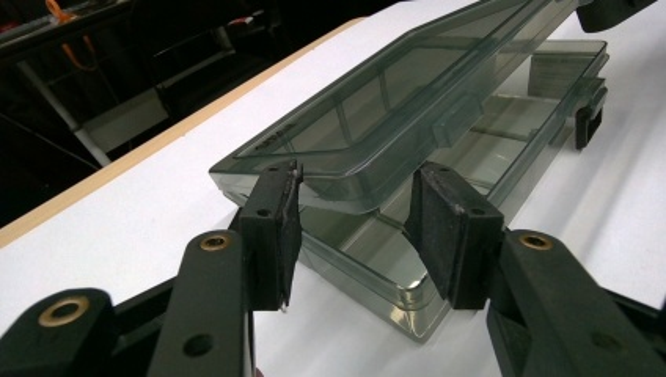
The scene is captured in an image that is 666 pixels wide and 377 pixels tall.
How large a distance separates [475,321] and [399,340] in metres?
0.031

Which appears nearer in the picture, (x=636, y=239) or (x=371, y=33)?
(x=636, y=239)

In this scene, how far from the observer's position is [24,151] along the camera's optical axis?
4.614ft

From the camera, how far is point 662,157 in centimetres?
17.2

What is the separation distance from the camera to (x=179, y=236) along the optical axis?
23.0cm

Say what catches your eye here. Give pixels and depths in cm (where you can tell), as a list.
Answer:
- tray (479, 157): 20.7 cm
- lid (393, 95)

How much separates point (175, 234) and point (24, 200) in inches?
70.51

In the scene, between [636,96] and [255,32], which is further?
[255,32]

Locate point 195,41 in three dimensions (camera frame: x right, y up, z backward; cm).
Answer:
(-60.3, 64.5, -148.9)

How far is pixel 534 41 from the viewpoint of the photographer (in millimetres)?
166

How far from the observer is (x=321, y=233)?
0.174m

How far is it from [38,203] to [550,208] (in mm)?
2011

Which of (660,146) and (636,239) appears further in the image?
(660,146)

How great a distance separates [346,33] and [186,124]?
0.244 m

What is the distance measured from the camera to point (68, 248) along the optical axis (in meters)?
0.254

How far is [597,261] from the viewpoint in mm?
141

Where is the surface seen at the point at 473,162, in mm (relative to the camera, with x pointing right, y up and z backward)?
(85, 16, -205)

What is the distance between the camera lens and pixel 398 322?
140mm
